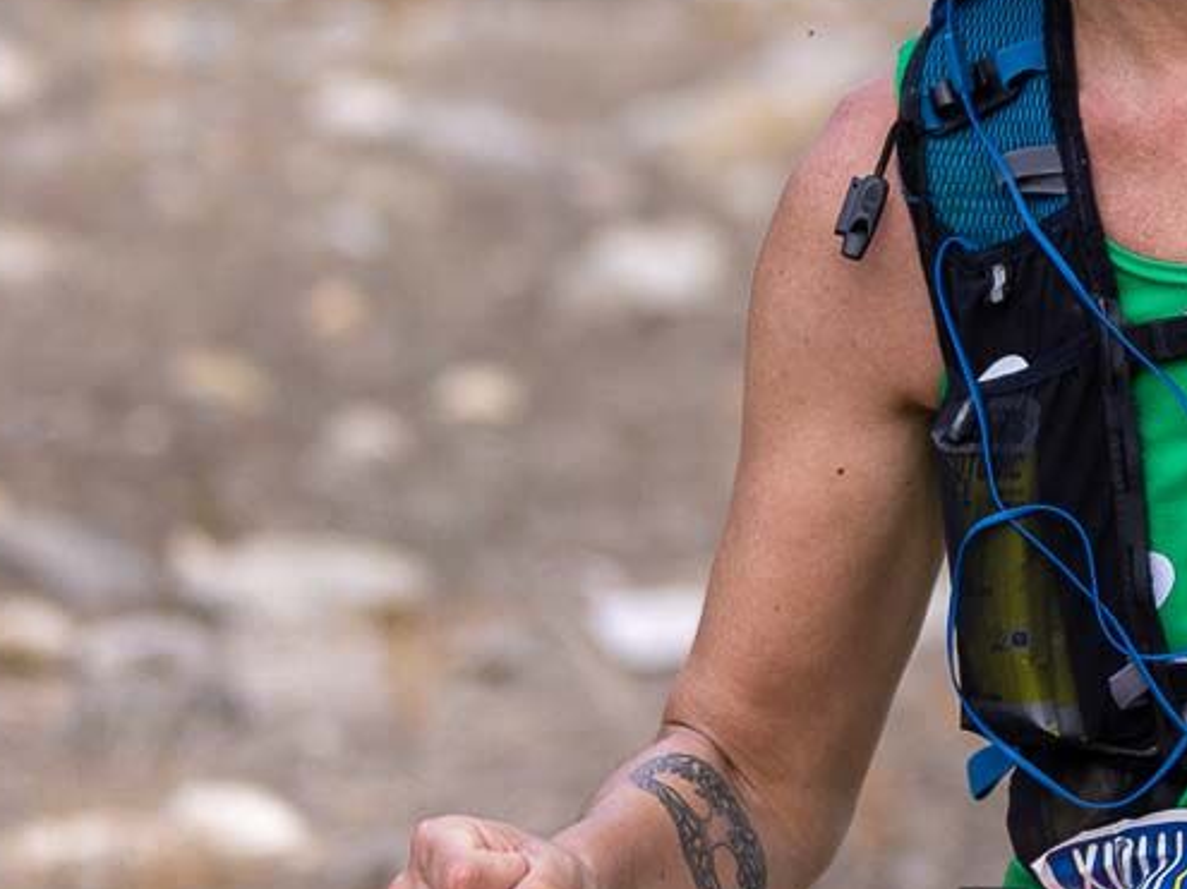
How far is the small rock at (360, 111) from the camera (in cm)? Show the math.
Edge pixels: (308, 100), (412, 115)
Actual size ≈ 21.3 cm
Apparent size = √((412 - 308)² + (115 - 100)²) = 105 px
Focal length ≈ 7040 px
Depth = focal length · actual size / apparent size = 7040 · 21.3 / 105 = 1428.1 cm
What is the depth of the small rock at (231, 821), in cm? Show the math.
Edge pixels: (165, 810), (315, 838)
Actual size ≈ 18.5 cm
Apparent size = √((315 - 165)² + (838 - 810)²) = 153 px
Depth = focal length · actual size / apparent size = 7040 · 18.5 / 153 = 851.2 cm
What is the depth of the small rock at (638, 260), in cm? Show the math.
Edge pixels: (569, 272), (729, 272)
Actual size ≈ 28.7 cm
Apparent size = 729 - 569 = 160 px
Depth = focal length · actual size / apparent size = 7040 · 28.7 / 160 = 1262.8 cm
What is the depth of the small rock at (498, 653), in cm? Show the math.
Edge pixels: (456, 646), (540, 646)
Actual size ≈ 11.8 cm
Apparent size = 540 - 456 = 84 px
Depth = focal length · actual size / apparent size = 7040 · 11.8 / 84 = 989.0 cm
